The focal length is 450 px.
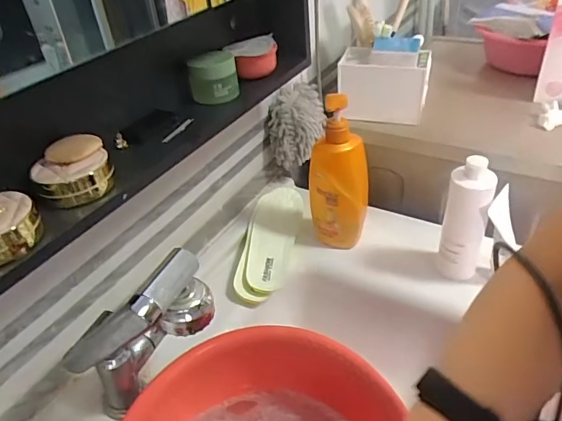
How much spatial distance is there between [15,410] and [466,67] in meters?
1.155

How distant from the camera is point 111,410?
0.561 metres

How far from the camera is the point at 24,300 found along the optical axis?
0.500 metres

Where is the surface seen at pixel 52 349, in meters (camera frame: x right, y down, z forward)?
(-0.273, 0.167, 0.539)

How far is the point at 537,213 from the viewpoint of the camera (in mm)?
748

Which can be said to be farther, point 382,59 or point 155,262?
point 382,59

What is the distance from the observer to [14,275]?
0.382 metres

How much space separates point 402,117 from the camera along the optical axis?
84.4 centimetres

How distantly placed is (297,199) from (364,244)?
0.157 m

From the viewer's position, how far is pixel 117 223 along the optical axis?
22.53 inches

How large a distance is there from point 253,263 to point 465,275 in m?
0.329

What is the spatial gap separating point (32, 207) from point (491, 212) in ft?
1.792

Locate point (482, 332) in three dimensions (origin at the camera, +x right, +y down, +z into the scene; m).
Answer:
(0.148, 0.090, 0.331)

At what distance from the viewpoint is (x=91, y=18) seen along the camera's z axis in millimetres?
2474

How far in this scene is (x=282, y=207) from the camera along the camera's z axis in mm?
839

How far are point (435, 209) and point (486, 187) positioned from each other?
22.0 centimetres

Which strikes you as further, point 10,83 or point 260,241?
point 10,83

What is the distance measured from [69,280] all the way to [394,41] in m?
0.663

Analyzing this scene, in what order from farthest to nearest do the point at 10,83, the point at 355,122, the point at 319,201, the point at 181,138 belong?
the point at 10,83 > the point at 355,122 > the point at 319,201 > the point at 181,138

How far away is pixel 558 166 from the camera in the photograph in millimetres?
728

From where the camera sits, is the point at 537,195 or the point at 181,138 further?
the point at 537,195

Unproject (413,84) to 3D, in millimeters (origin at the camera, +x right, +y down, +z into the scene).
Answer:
(234, -222, 796)

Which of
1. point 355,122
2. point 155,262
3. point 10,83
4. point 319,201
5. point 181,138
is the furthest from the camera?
point 10,83
